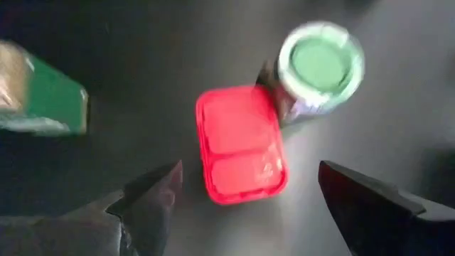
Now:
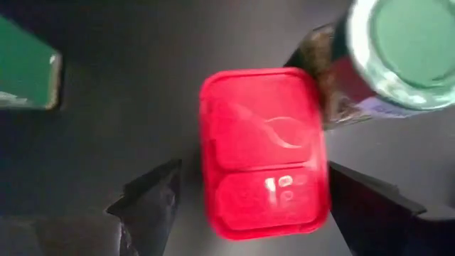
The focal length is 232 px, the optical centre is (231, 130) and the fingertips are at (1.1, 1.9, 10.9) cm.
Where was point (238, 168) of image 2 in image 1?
[224, 153]
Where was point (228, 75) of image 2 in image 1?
[212, 94]
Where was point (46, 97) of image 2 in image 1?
[79, 123]
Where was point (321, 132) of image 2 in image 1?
[277, 126]
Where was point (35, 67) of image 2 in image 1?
[69, 101]
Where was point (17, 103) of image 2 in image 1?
[60, 128]
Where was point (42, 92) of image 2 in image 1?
[76, 118]
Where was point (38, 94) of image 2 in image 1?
[73, 121]
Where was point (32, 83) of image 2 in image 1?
[69, 112]
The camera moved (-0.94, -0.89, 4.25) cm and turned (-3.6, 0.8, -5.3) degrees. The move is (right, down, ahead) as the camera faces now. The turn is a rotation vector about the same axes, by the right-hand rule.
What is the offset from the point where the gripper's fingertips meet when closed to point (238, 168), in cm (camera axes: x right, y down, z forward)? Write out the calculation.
Match in image 1: (224, 153)
Lens distortion: small
Without the rotation = (224, 153) rotated by (3.6, -0.8, 5.3) degrees = (219, 137)
Disparity in y = 137 - 168 = -31 px
Pixels from centre = 137 - 130 = 7 px
Depth = (focal length × move down - pixels from centre × move ahead) / disparity = (232 × (-0.89) - 7 × 4.25) / (-31) = (-206.48 - 29.75) / (-31) = -236.23 / (-31) = 7.6 cm
Right of the camera = (x - centre x) × depth / focal length = (238 - 231) × 7.6 / 232 = 0.2 cm
Down from the camera = (y - centre y) × depth / focal length = (168 - 130) × 7.6 / 232 = 1.2 cm
From the fingertips = (right, down, depth) - fingertips = (0.2, 1.2, 7.6) - (1.1, 1.9, 10.9) = (-0.9, -0.7, -3.3) cm
Between the fingers? maybe
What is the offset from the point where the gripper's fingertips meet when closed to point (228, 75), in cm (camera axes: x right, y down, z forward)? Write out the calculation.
Match in image 1: (212, 94)
Lens distortion: small
Without the rotation = (212, 94) rotated by (3.6, -0.8, 5.3) degrees = (213, 77)
Disparity in x = 213 - 228 = -15 px
Pixels from centre = 213 - 231 = -18 px
Depth = (focal length × move right - pixels from centre × move ahead) / disparity = (232 × (-0.94) - (-18) × 4.25) / (-15) = (-218.08 - (-76.5)) / (-15) = -141.58 / (-15) = 9.4 cm
Right of the camera = (x - centre x) × depth / focal length = (228 - 231) × 9.4 / 232 = -0.1 cm
Down from the camera = (y - centre y) × depth / focal length = (75 - 130) × 9.4 / 232 = -2.2 cm
From the fingertips = (right, down, depth) - fingertips = (-0.1, -2.2, 9.4) - (1.1, 1.9, 10.9) = (-1.2, -4.1, -1.5) cm
Between the fingers? no
